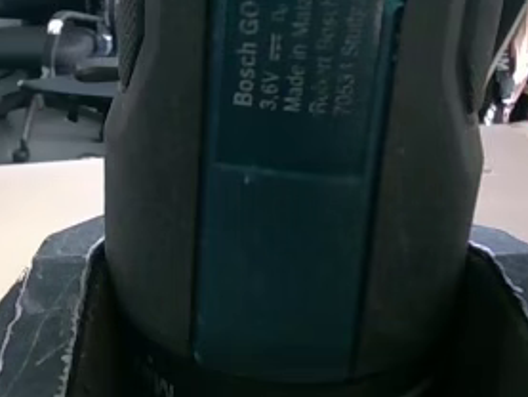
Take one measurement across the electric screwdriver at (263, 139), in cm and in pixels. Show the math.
True span ≈ 3.4 cm
Opposite edges: (107, 134), (478, 147)
Apparent span = √((478 - 107)² + (147 - 134)²) = 371 px
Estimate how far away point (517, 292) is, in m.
0.068
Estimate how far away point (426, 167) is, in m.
0.064
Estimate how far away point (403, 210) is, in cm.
6.4
